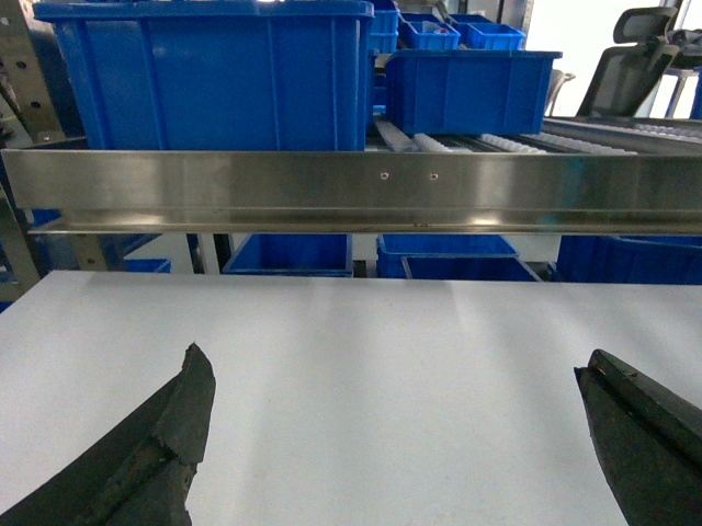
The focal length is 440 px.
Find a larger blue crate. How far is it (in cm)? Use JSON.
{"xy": [210, 71], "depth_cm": 47.7}
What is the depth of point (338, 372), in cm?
46.4
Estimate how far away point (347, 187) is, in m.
0.523
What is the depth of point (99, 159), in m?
0.503
